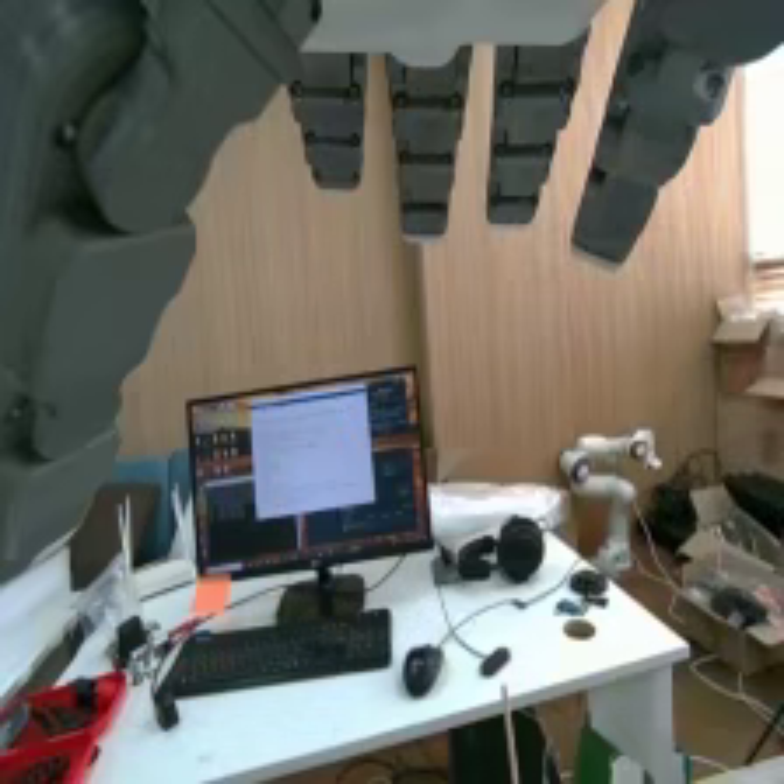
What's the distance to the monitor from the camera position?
1092 mm

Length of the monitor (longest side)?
525 mm

